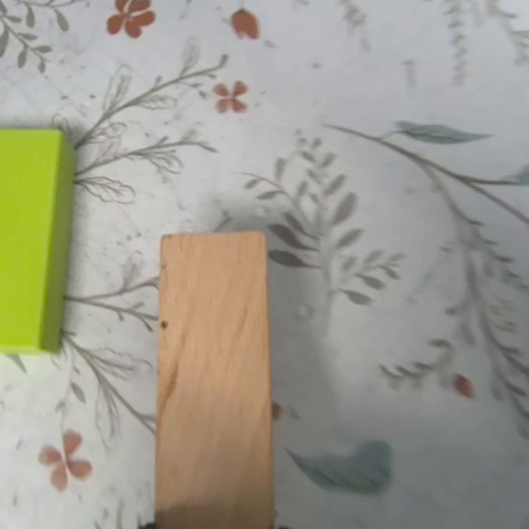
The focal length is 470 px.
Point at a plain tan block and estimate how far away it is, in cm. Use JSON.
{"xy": [212, 449], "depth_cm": 9.4}
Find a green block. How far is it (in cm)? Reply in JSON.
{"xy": [6, 235], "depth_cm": 13.2}
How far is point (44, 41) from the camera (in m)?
0.161
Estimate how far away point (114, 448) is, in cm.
13.2
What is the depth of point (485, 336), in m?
0.136
